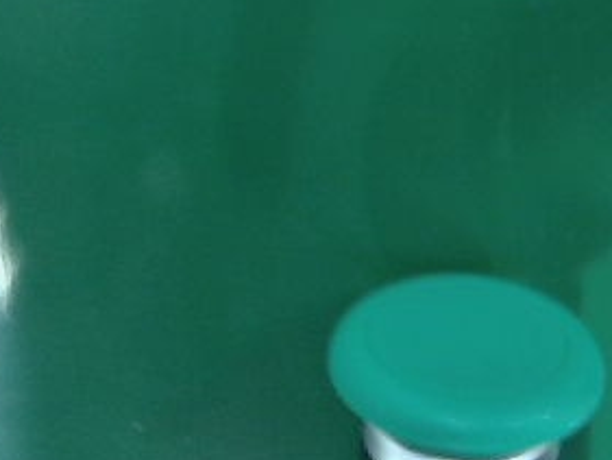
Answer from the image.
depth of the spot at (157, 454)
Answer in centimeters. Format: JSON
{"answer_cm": 17.8}
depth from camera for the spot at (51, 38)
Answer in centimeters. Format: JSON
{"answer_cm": 14.3}
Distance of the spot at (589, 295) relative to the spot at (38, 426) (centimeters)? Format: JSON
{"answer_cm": 9.5}
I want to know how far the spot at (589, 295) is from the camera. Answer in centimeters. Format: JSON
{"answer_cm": 16.4}
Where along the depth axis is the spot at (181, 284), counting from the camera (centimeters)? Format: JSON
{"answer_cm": 16.3}
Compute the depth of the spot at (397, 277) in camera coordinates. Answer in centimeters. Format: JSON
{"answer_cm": 16.2}
